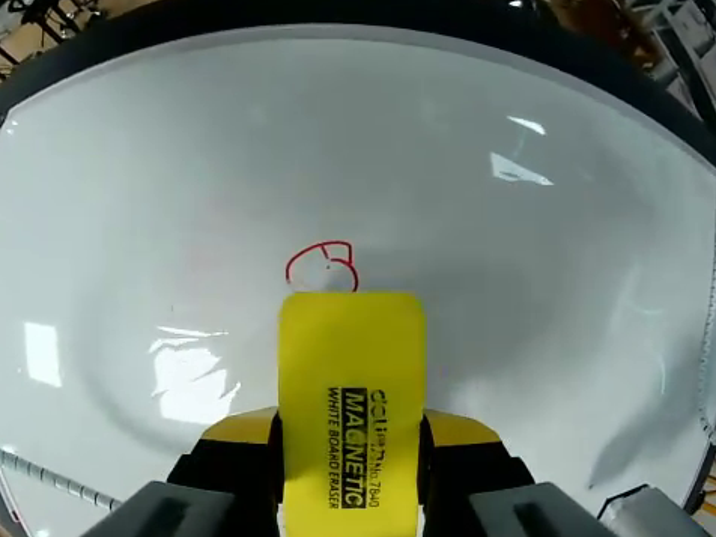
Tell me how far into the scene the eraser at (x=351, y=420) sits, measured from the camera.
9 centimeters
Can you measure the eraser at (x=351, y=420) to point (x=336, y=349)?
2 centimeters
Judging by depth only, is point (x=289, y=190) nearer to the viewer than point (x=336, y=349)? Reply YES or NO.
NO
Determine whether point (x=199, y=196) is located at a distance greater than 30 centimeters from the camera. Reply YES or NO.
NO
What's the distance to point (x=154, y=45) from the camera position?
15 centimeters
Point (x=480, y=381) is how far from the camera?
15 centimeters
